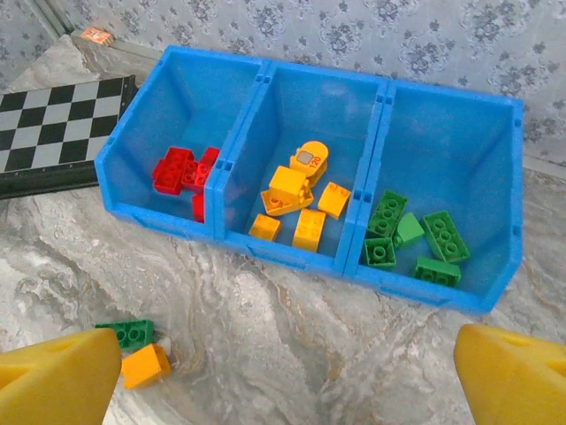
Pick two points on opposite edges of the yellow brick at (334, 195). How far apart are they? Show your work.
True size ≈ 3.9 cm
Edges: (327, 212), (340, 185)
Size in pixels = √((340 - 327)² + (212 - 185)²) = 30 px
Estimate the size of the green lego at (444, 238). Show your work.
True size ≈ 6.4 cm
Edges: (431, 214), (456, 261)
Size in pixels = √((456 - 431)² + (261 - 214)²) = 53 px
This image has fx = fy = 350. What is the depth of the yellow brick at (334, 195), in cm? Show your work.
Distance from the camera = focal length × true size / size in pixels = 350 × 3.9 / 30 = 45.5 cm
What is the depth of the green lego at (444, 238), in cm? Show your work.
Distance from the camera = focal length × true size / size in pixels = 350 × 6.4 / 53 = 42.3 cm
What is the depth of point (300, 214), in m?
0.449
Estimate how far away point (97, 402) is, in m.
0.084
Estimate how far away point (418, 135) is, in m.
0.465
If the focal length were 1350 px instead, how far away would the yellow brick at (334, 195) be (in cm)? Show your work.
Distance from the camera = focal length × true size / size in pixels = 1350 × 3.9 / 30 = 175.5 cm
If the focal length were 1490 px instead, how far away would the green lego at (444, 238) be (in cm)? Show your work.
Distance from the camera = focal length × true size / size in pixels = 1490 × 6.4 / 53 = 179.9 cm
